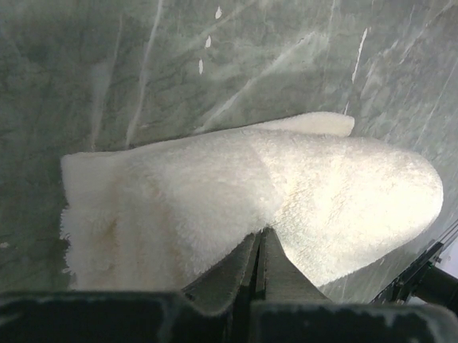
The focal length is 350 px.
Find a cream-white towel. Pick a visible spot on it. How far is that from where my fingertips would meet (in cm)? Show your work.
Where the fingertips would meet: pixel (261, 233), depth ≈ 14.9 cm
Cream-white towel: pixel (322, 183), depth ≈ 14.4 cm
Forward = object depth - fingertip depth = 14.4 - 14.9 = -0.5 cm
Right of the fingertips ≈ 2.6 cm
Down from the fingertips ≈ -2.2 cm
Distance = √(forward² + right² + down²) = √((-0.5)² + 2.6² + (-2.2)²) = 3.4 cm
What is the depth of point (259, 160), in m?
0.131
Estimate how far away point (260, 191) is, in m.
0.128
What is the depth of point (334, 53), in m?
0.181
